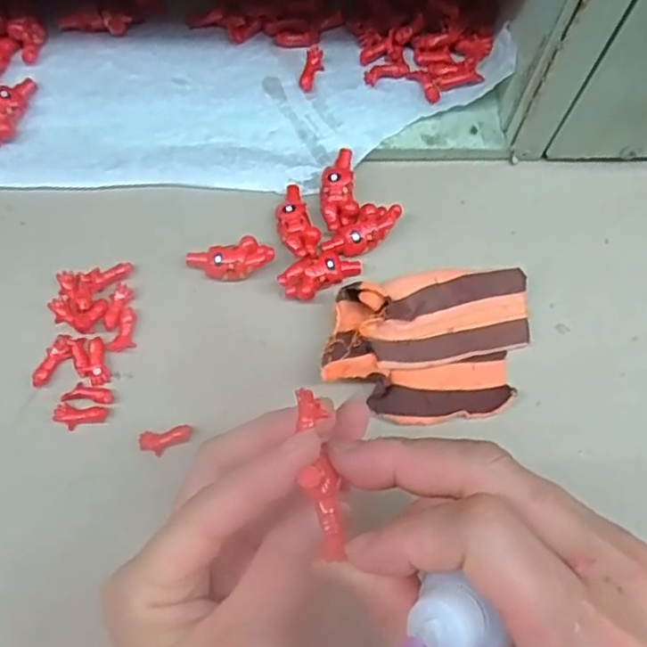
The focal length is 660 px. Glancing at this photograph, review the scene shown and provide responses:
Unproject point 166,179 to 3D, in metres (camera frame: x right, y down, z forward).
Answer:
(-0.082, -0.075, 0.343)

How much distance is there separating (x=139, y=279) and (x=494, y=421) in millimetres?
186

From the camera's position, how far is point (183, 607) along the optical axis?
0.200m

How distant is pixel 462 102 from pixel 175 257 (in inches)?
6.59

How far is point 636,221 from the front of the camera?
34.4 centimetres

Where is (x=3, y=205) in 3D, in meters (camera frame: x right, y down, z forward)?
(-0.163, -0.060, 0.336)

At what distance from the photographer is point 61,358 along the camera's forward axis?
1.021 feet

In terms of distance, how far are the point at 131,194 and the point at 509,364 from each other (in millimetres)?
209

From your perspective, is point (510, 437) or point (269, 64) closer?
point (510, 437)

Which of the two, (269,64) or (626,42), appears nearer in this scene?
(626,42)

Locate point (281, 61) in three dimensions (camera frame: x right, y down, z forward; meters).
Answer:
(-0.022, -0.138, 0.348)

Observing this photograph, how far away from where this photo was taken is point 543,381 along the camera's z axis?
31.9 centimetres

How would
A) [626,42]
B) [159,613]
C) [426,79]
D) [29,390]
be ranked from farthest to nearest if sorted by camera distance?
[426,79], [29,390], [626,42], [159,613]

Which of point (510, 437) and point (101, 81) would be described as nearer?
point (510, 437)

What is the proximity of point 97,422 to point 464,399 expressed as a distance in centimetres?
17.1

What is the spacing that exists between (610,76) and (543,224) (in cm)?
7.7

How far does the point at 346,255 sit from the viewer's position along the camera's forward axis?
32.9cm

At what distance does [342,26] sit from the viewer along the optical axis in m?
0.353

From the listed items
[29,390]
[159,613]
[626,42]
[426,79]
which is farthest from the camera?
[426,79]

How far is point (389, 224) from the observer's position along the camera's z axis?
33.0 cm

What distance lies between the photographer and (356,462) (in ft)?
0.654

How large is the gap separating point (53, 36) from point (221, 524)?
0.926ft

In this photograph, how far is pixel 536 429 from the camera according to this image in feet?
1.026
